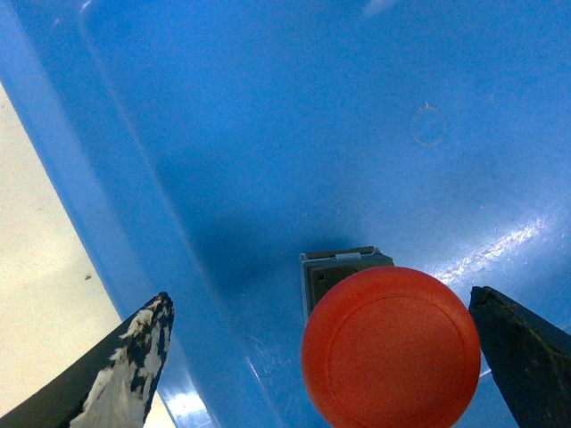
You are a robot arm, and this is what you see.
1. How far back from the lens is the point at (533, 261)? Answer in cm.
15 centimetres
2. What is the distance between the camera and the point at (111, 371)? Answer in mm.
69 millimetres
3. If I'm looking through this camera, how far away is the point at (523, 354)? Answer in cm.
8 centimetres
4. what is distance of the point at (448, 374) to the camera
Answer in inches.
3 inches
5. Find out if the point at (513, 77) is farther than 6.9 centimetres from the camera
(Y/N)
Y
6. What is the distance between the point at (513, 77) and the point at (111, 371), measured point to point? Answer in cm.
18 centimetres
